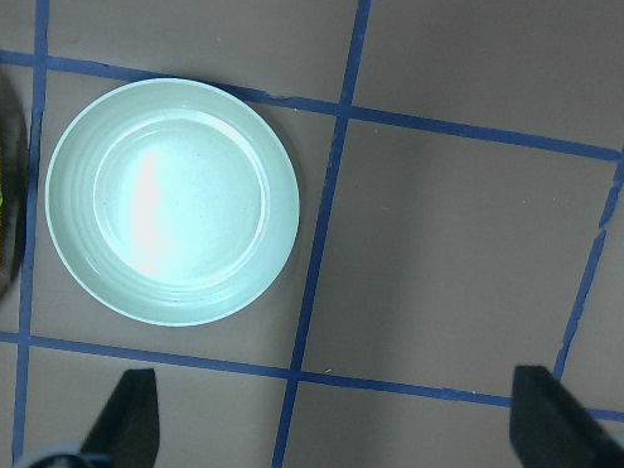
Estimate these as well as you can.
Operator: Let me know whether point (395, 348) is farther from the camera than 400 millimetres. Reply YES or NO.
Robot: YES.
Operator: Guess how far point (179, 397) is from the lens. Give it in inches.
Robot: 20.6
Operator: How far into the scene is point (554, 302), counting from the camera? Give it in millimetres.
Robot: 525
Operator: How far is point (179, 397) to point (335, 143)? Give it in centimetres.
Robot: 26.4
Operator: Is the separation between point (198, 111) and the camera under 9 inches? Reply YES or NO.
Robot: NO.
